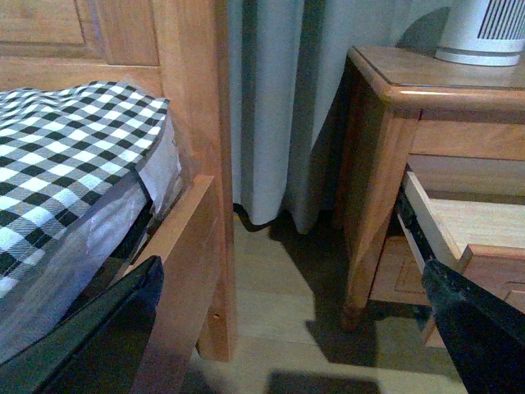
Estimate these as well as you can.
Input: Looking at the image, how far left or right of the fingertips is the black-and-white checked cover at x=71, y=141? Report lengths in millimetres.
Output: 156 millimetres left, roughly.
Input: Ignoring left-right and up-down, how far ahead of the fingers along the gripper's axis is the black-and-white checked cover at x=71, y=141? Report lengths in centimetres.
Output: 16.4 centimetres or so.
